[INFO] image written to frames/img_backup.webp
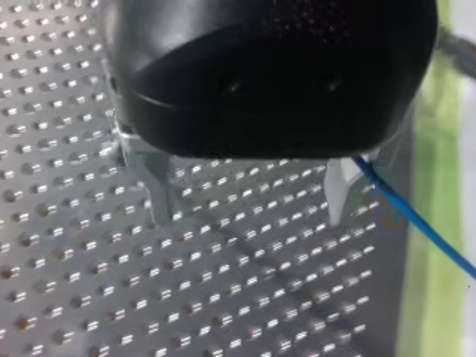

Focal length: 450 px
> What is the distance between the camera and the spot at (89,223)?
I'd estimate 263 mm.
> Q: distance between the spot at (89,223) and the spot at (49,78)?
roughly 108 mm
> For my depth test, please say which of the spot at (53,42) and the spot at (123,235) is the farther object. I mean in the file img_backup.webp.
The spot at (53,42) is the farther one.
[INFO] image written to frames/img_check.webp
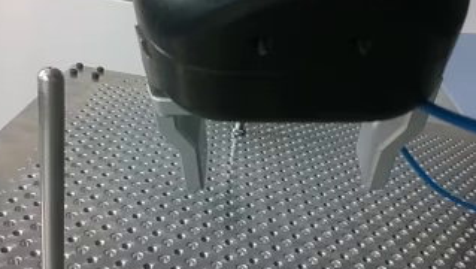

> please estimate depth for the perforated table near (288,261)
Around 366 mm.
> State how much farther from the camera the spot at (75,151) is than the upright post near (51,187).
Around 226 mm deeper.
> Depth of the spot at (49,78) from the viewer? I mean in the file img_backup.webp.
Estimated at 300 mm.
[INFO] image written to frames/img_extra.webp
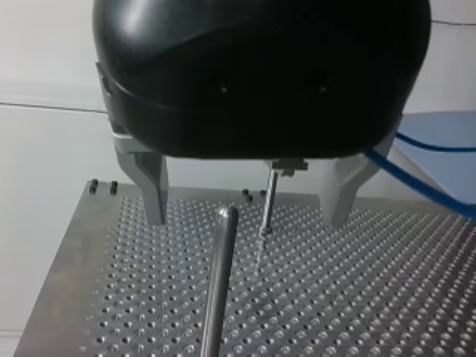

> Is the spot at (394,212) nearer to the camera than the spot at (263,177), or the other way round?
It's the spot at (394,212).
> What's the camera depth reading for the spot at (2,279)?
The camera is 1205 mm from the spot at (2,279).
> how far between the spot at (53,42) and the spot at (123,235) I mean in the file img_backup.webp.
My estimate is 151 mm.
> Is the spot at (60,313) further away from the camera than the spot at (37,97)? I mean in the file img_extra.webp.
no
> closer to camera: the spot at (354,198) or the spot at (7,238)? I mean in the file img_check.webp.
The spot at (7,238) is closer to the camera.
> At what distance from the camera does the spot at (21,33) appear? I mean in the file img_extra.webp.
1033 mm or so.
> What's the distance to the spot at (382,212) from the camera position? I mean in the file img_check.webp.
463 mm from the camera.
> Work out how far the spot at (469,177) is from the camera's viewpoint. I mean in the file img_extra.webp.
971 mm.
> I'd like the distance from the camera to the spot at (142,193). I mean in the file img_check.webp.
I'd say 420 mm.
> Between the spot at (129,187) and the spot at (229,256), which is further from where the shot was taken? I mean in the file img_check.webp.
Probably the spot at (129,187).
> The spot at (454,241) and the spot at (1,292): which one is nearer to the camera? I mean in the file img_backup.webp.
The spot at (1,292) sits closer.
